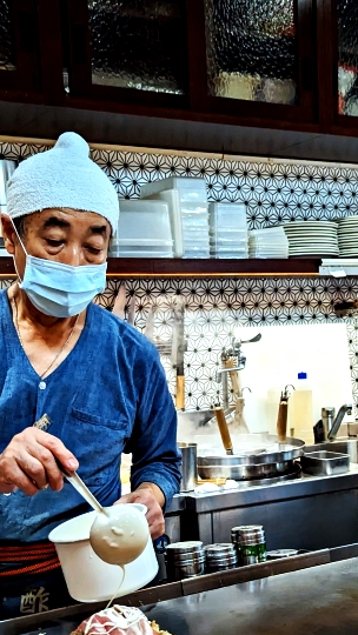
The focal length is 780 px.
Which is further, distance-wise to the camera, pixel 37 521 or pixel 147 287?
pixel 147 287

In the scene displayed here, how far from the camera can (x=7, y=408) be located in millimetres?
1660

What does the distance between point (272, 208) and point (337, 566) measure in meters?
2.52

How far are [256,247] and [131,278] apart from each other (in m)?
0.59

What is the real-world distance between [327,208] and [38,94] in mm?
1872

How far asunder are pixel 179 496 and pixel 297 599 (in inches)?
53.1

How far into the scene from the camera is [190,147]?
3.72 m

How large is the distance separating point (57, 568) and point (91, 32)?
213 cm

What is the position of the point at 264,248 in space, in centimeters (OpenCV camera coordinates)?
(39, -31, 361)

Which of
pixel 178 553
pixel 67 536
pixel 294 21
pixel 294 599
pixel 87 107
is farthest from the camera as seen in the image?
pixel 294 21

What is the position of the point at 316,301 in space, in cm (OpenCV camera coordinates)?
(72, -8, 412)

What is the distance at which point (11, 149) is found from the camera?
3.33m

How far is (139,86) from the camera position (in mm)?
3149

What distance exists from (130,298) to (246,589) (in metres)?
2.03

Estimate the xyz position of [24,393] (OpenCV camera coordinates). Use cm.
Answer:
(-33, 16, 168)

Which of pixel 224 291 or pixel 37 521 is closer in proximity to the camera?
pixel 37 521

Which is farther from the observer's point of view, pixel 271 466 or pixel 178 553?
pixel 271 466

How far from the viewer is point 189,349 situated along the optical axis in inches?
147

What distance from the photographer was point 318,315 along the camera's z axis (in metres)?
4.12

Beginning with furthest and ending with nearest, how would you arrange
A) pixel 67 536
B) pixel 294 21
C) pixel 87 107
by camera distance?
pixel 294 21 > pixel 87 107 > pixel 67 536

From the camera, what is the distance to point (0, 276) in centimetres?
314

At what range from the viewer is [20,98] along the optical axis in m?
2.84

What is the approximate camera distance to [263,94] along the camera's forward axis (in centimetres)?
347
